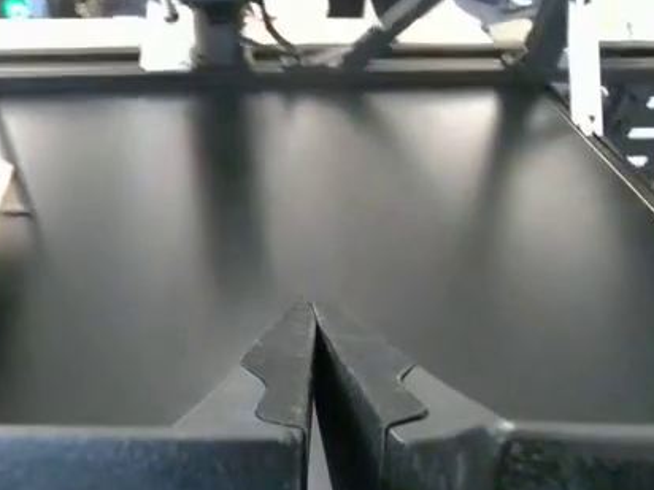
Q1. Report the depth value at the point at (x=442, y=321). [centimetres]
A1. Approx. 34.8 cm

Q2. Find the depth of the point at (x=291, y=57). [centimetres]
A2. Approx. 55.7 cm

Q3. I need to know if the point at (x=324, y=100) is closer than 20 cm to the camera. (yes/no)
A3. No

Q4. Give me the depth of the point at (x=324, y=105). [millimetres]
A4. Approx. 528 mm

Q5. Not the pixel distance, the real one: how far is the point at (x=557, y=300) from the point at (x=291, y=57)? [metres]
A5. Approx. 0.363 m

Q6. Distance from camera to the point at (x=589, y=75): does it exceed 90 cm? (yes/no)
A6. No

